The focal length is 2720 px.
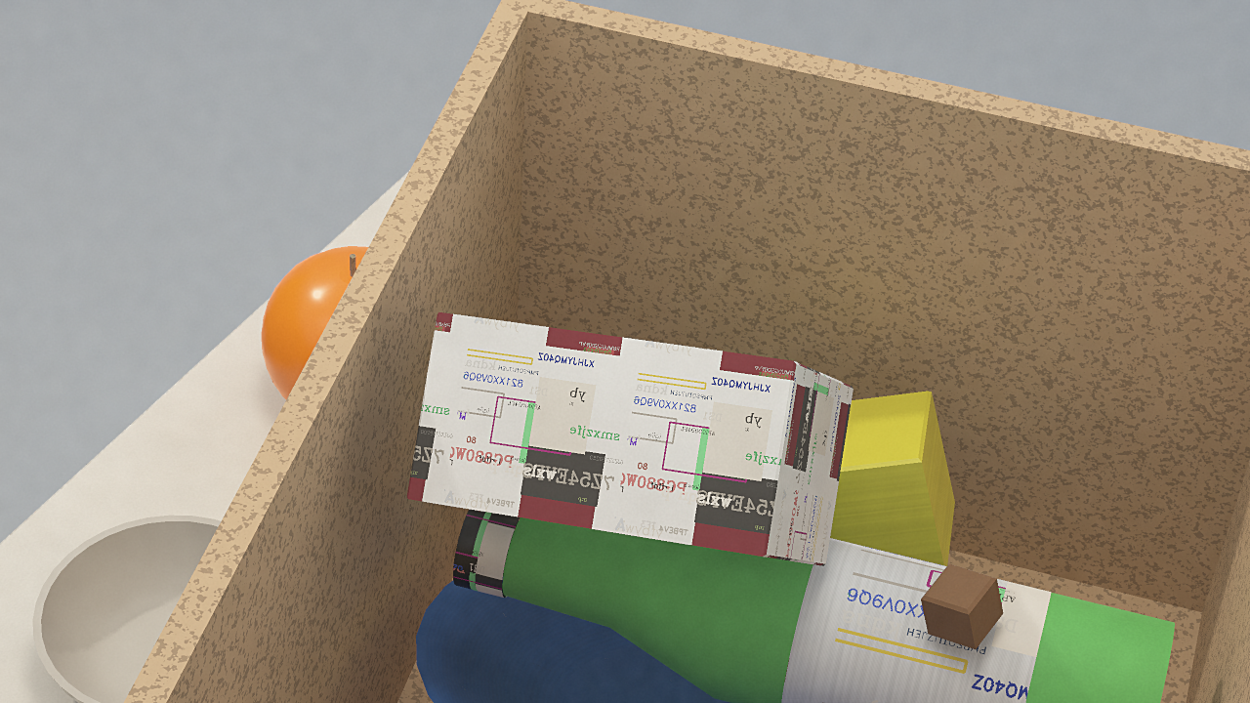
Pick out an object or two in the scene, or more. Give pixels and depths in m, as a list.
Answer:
- cube (962,606): 0.833 m
- box (632,437): 0.809 m

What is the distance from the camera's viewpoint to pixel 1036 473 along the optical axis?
3.355 feet

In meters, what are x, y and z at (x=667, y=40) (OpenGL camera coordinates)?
(0.015, 0.107, -0.934)

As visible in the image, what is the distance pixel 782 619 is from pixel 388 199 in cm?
40.1

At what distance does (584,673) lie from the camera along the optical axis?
0.951 m

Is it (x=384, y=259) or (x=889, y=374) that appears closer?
(x=384, y=259)

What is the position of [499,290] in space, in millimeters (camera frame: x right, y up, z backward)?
(-46, 23, -1002)

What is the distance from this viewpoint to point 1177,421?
0.985 meters

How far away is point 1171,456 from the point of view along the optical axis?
0.997m

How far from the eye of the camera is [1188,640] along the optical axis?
3.406ft

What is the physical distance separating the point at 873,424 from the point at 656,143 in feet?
0.413

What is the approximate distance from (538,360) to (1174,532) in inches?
12.42

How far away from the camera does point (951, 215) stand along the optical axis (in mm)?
949

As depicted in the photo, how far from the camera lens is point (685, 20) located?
2.424 metres

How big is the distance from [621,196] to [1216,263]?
0.699ft

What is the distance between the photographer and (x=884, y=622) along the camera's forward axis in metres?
0.857

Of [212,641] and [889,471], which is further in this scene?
[889,471]

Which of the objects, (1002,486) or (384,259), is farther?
(1002,486)
